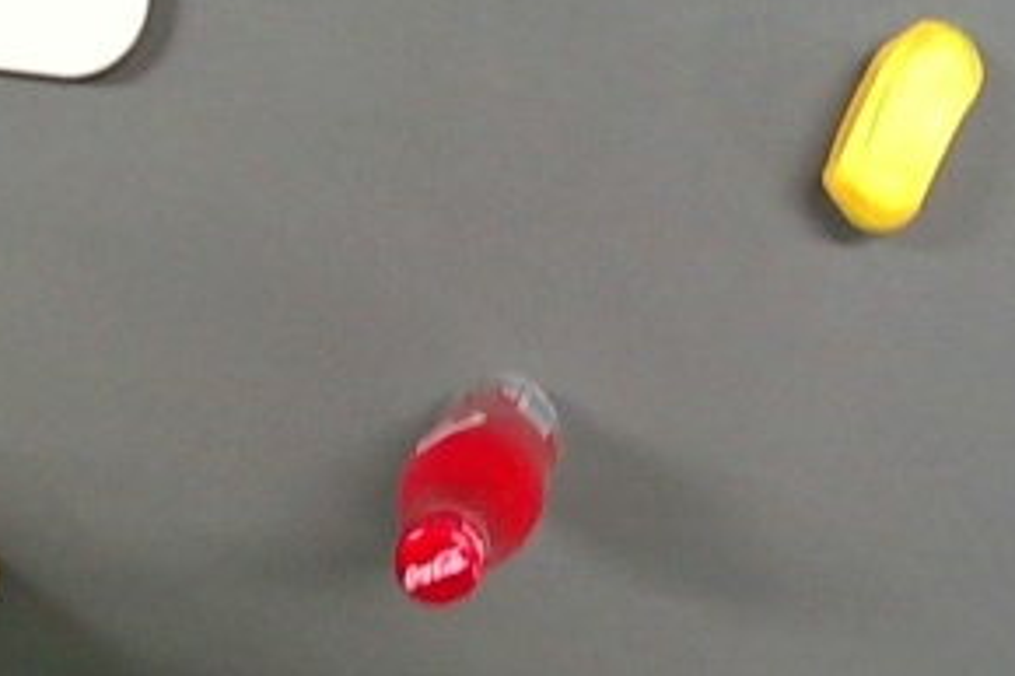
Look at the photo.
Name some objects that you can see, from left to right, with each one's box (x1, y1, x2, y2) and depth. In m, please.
- red soda bottle: [396, 378, 556, 606]; 0.451 m
- yellow plastic object: [822, 21, 984, 235]; 0.501 m

